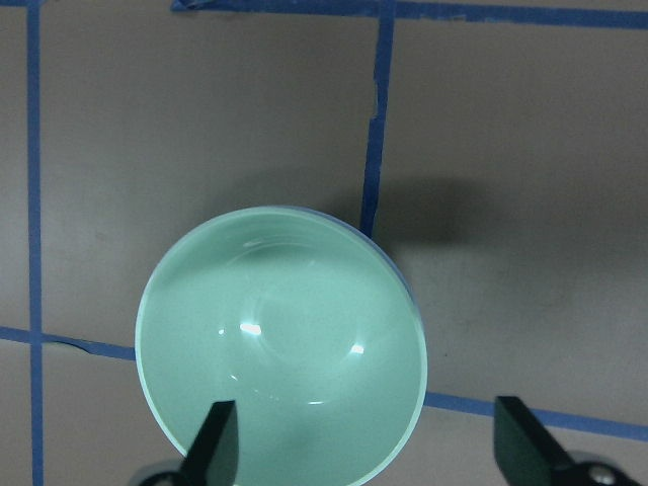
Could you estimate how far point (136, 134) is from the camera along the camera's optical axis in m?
0.32

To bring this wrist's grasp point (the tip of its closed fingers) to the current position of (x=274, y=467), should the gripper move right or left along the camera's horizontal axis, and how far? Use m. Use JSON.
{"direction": "left", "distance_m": 0.041}

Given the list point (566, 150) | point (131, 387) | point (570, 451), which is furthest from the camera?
point (131, 387)

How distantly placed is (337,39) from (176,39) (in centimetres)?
10.5

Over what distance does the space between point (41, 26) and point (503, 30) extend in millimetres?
302

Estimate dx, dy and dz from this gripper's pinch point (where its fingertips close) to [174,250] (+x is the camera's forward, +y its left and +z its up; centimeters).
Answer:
(7.6, 8.9, 5.5)

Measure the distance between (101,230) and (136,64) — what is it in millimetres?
116

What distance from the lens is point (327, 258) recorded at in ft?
0.96

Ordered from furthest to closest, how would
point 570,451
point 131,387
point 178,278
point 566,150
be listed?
point 131,387 → point 570,451 → point 566,150 → point 178,278

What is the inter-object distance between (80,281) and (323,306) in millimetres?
179

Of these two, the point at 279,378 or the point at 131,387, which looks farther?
the point at 131,387

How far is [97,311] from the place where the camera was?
1.110 feet

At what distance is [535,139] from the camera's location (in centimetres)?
28.0

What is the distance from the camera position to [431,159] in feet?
0.95

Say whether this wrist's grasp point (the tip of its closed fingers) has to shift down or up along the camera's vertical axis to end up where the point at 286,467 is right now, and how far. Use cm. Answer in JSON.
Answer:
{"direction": "down", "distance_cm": 6.7}

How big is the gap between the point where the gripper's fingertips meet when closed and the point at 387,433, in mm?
96

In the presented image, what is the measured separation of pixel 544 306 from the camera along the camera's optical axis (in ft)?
0.96

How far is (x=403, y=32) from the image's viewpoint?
284 mm

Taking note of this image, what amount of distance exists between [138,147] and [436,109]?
7.79 inches

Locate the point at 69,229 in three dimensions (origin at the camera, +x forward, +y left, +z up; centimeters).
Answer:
(33.4, 18.3, 1.1)

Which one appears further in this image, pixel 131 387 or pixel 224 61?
pixel 131 387

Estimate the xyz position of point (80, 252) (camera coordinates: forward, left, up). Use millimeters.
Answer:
(335, 175, -6)

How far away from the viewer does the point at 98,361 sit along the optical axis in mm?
343

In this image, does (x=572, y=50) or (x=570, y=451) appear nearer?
(x=572, y=50)

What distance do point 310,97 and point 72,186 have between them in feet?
0.59

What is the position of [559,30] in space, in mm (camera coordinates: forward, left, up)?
(271, -134, 124)

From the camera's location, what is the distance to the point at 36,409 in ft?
1.17
